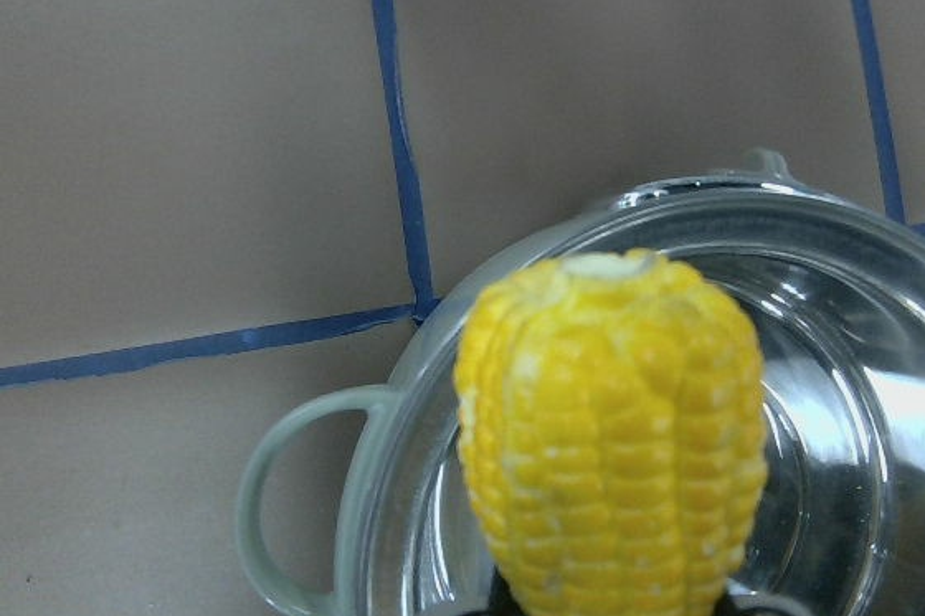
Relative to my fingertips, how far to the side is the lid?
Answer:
14 centimeters right
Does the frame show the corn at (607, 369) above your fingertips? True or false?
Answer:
True
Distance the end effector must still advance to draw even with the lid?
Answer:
15 centimeters
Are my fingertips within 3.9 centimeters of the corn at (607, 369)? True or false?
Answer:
False
